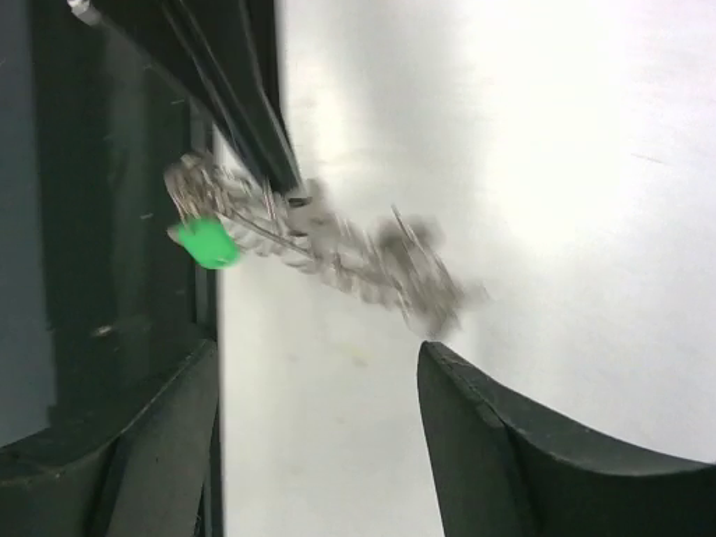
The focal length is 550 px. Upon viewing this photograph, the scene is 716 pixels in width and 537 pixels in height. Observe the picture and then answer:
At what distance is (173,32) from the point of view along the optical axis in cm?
14.8

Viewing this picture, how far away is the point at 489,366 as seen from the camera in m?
0.380

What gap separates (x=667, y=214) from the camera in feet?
1.152

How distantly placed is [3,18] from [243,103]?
38.6cm

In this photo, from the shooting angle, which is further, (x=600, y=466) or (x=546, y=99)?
(x=546, y=99)

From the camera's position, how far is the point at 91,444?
7.7 centimetres

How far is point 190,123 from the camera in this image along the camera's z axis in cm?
40.1

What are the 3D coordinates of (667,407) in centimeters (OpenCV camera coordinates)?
(20.1, 9.1, 36.3)

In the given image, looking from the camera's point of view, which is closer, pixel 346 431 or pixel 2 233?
pixel 346 431

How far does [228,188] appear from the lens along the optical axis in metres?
0.196

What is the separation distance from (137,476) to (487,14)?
35.6 cm

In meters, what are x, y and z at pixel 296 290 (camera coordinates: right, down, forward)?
(-0.045, 0.016, 0.399)

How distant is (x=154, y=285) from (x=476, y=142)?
0.260 meters

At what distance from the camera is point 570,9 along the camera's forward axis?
0.349 meters

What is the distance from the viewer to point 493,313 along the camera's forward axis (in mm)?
376

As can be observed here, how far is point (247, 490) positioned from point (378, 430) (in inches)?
4.69

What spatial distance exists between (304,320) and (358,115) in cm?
14.9

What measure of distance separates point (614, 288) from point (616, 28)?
0.160 meters

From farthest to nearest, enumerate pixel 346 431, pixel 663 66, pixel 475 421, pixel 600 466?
1. pixel 346 431
2. pixel 663 66
3. pixel 475 421
4. pixel 600 466

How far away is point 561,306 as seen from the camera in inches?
14.48

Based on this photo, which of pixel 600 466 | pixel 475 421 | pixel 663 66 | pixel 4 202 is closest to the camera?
pixel 600 466

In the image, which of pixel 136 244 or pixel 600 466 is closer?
pixel 600 466

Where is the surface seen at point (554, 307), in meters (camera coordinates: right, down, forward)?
(0.129, 0.026, 0.369)
